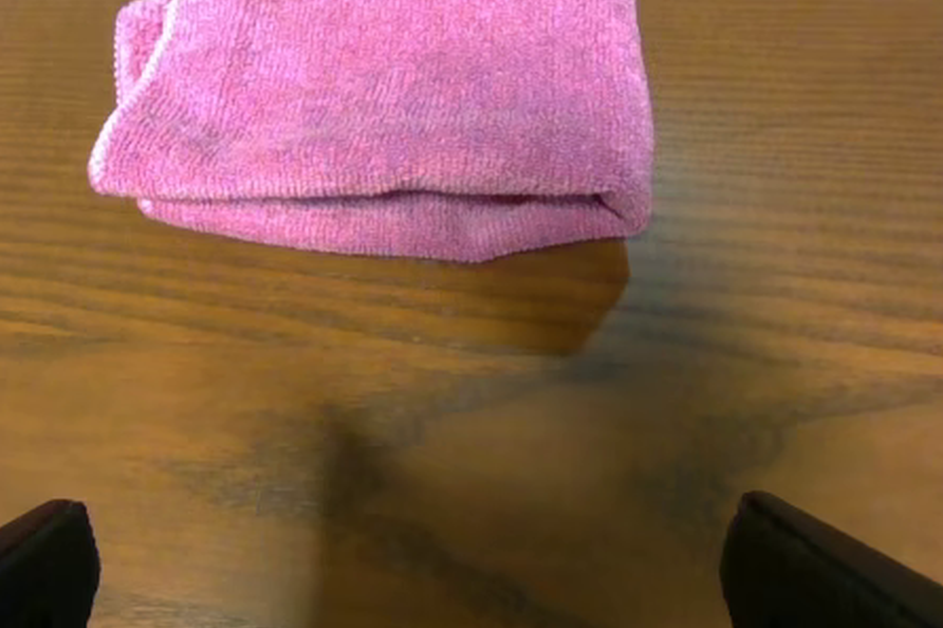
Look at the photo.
Question: the move, not forward, that aims the claw at the cloth at (379,70)?
A. left: 0.4 centimeters and up: 4.2 centimeters B. left: 0.4 centimeters and down: 4.2 centimeters
Answer: A.

Question: Still short of the cloth at (379,70) after the jaws advance 9.4 centimeters straight ahead?
A. No B. Yes
Answer: B.

